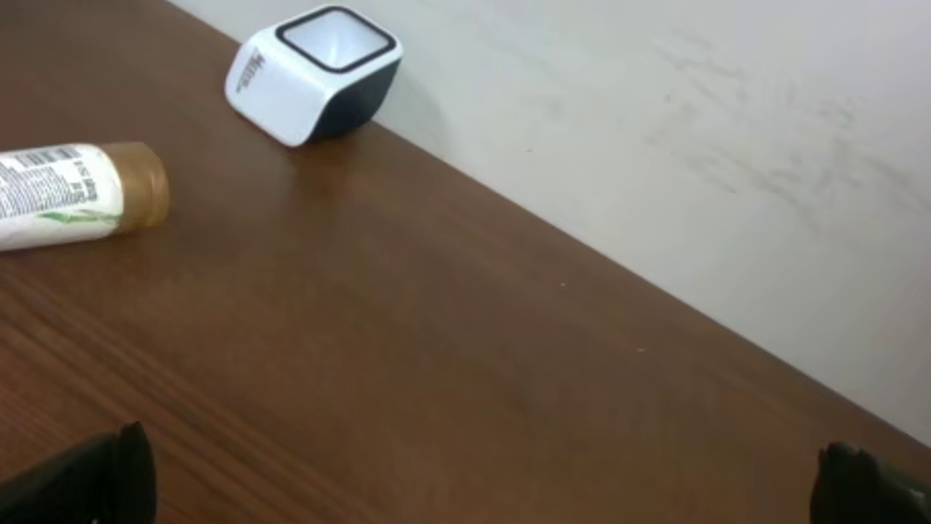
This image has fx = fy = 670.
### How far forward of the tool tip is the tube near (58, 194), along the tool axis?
21.0 centimetres

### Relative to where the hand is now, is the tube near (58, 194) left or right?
Left

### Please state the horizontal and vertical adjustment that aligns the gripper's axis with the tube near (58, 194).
Left 18.8 centimetres and down 3.9 centimetres

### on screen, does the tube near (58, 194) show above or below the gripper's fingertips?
Above

